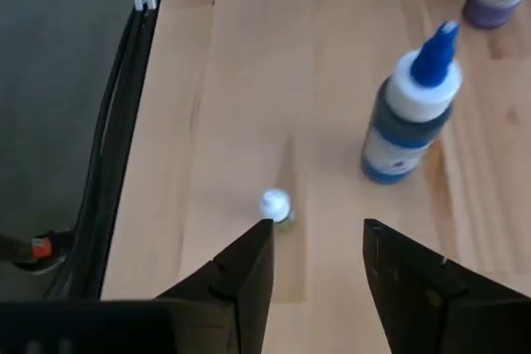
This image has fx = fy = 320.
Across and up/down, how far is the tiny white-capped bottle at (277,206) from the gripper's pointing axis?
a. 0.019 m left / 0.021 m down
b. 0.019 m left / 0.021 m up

a.

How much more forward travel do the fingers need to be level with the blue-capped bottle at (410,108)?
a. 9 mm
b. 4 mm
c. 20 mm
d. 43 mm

d.

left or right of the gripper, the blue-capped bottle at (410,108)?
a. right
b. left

a.

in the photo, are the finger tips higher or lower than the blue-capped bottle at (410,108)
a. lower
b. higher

a.

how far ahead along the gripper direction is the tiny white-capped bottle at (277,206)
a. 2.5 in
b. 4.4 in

a.

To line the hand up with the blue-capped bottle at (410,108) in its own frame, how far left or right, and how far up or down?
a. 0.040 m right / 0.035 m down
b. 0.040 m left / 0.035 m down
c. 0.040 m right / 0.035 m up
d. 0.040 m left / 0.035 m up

c.

